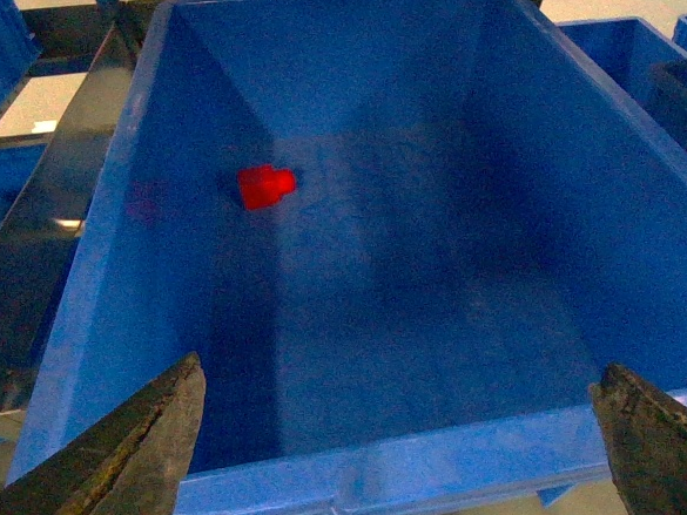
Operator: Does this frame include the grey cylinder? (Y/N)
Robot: N
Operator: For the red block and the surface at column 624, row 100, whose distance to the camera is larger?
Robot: The red block
